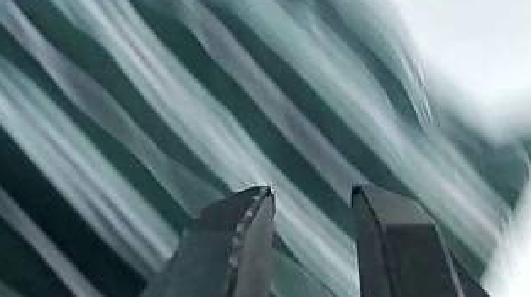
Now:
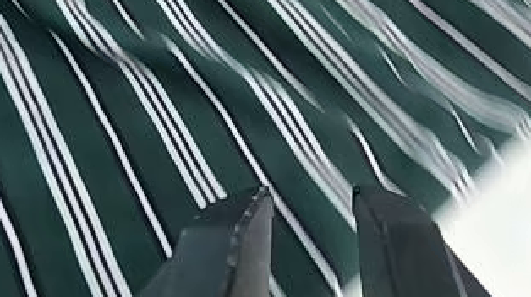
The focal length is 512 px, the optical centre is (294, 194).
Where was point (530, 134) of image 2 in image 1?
out of view
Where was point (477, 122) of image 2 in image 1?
out of view
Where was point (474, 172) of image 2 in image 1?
out of view
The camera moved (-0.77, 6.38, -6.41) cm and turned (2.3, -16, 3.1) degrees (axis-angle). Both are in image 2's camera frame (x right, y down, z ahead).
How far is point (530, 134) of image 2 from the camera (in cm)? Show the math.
Match in image 1: out of view, so can't triangulate
Depth ≈ 19.8 cm
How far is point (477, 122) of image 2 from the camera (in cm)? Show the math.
Match in image 1: out of view, so can't triangulate
Depth ≈ 19.8 cm
